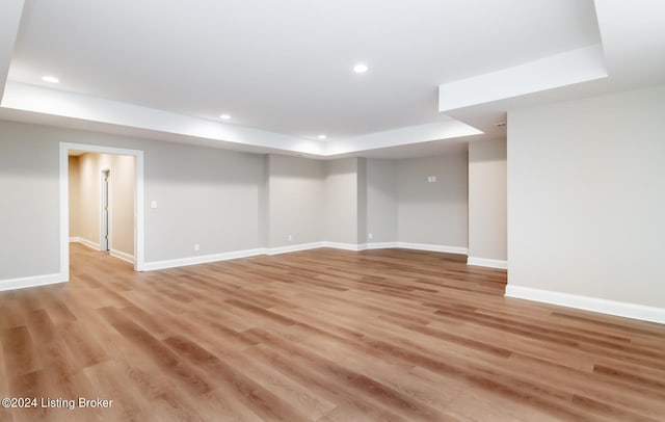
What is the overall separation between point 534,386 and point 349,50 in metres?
3.13

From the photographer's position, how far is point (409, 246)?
8.56 meters

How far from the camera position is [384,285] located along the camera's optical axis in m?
4.77

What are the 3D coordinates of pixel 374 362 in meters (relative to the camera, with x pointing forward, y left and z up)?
(2.47, -0.33, -1.17)

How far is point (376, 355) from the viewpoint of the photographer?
2.58 m

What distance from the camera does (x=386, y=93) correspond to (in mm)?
4355

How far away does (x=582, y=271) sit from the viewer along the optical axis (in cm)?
366

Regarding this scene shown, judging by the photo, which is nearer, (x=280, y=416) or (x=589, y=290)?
(x=280, y=416)

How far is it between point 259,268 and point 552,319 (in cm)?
451

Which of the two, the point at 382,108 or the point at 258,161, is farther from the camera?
the point at 258,161

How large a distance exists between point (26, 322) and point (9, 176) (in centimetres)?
251

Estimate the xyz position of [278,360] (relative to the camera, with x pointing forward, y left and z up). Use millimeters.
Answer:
(2506, 419, -1168)

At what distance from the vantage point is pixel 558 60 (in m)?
3.25

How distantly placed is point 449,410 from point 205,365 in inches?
68.6

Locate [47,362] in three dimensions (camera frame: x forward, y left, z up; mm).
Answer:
(2475, 2206, -1169)

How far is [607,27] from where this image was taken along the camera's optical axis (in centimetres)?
225

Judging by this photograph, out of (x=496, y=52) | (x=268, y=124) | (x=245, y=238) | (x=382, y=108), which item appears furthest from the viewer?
(x=245, y=238)

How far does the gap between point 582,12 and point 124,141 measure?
637 cm

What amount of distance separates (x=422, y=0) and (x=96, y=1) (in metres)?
2.39

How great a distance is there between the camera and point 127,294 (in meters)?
4.31

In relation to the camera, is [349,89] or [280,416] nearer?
[280,416]

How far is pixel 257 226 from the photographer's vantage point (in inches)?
297

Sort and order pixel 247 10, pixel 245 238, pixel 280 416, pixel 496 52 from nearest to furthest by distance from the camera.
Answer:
pixel 280 416, pixel 247 10, pixel 496 52, pixel 245 238
